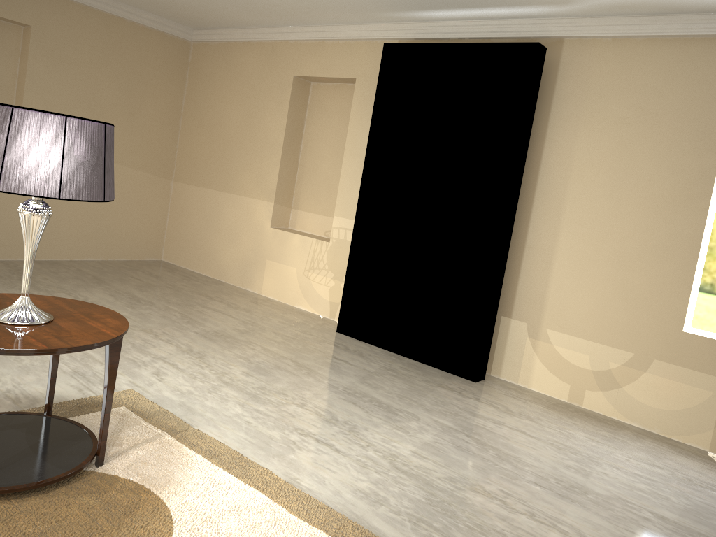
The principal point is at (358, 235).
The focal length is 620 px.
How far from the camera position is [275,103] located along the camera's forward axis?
548cm

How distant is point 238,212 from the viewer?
5.73 m

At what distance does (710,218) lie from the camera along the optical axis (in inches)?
137

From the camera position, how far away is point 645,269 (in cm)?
359

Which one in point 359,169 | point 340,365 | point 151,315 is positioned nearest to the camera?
point 340,365

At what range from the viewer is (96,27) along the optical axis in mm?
5445

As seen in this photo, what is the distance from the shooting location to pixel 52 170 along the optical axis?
6.02 ft

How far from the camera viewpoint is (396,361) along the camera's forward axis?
4123mm

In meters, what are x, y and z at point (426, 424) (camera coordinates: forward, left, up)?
(3.09, -0.34, -0.94)

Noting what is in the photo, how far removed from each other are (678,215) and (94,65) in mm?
4811

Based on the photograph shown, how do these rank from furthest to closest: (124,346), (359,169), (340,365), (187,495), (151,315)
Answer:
(359,169), (151,315), (340,365), (124,346), (187,495)

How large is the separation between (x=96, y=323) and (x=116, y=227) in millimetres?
4091

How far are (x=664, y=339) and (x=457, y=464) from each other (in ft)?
5.27

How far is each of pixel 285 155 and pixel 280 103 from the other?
463 mm

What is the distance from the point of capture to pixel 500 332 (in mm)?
4124

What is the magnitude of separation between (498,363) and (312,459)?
1.97 m

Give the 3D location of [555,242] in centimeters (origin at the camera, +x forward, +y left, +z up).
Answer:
(392, -125, -5)

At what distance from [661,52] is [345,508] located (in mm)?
3043

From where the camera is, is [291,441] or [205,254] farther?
[205,254]

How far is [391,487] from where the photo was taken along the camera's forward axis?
7.82 ft

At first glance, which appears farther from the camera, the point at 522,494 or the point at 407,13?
the point at 407,13

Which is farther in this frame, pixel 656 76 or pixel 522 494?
pixel 656 76

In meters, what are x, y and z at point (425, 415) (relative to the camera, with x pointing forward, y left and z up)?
(3.21, -0.35, -0.93)
